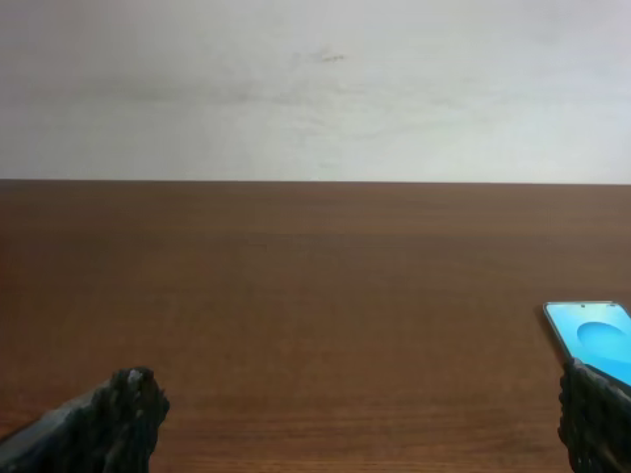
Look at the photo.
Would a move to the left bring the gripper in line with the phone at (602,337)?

Nope

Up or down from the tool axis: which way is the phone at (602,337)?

Down.

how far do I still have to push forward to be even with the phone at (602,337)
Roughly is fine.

20 cm forward.

